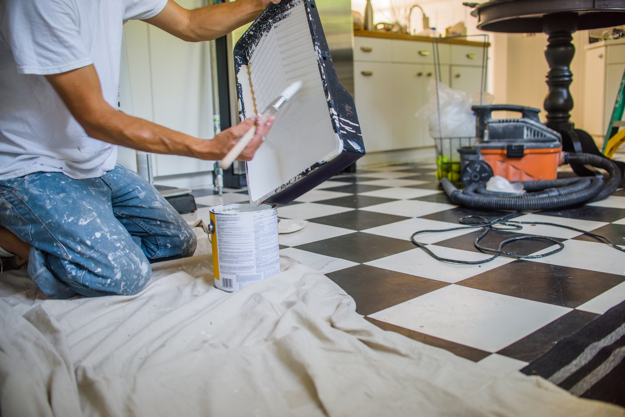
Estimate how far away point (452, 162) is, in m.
2.287
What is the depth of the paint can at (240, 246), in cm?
88.4
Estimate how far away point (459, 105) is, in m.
2.248
